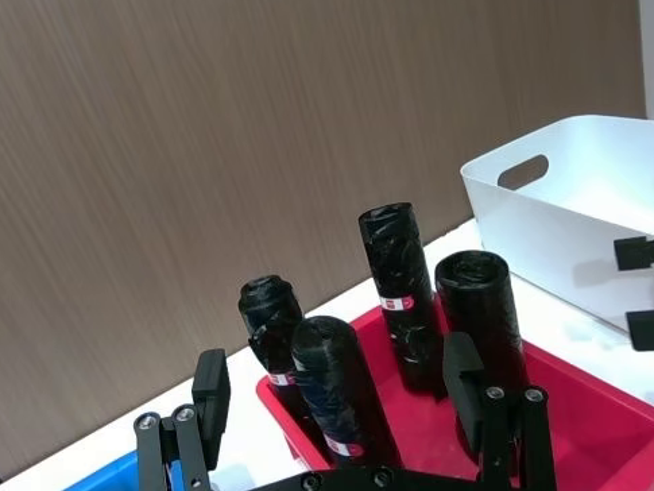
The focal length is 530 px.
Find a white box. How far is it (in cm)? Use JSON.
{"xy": [622, 177], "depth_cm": 61.5}
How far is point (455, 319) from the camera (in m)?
0.329
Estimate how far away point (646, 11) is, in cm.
79.0
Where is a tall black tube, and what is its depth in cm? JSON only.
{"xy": [333, 377], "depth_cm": 30.3}
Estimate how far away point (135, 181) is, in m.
0.528
